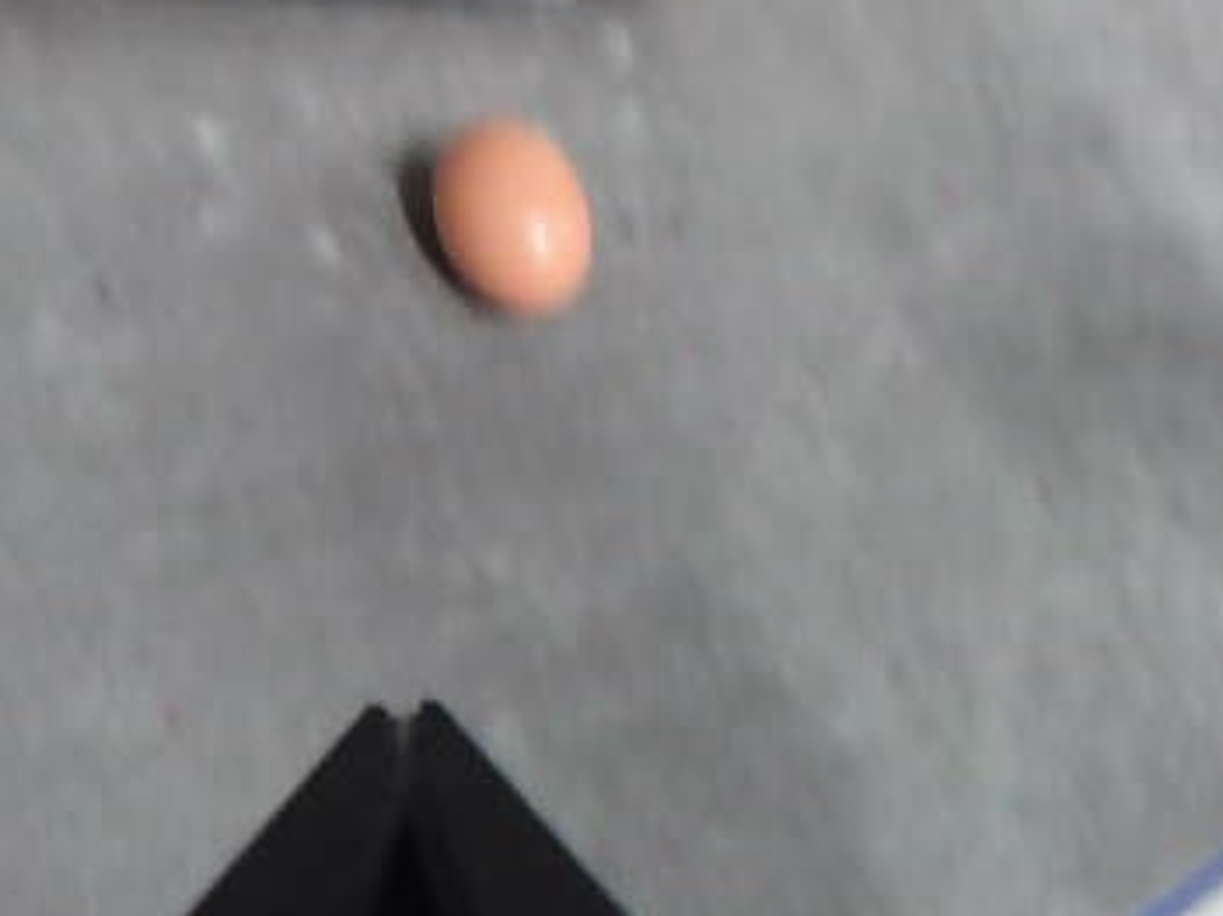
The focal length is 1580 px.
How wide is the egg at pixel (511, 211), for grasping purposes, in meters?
0.044
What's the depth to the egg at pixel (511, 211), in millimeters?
446
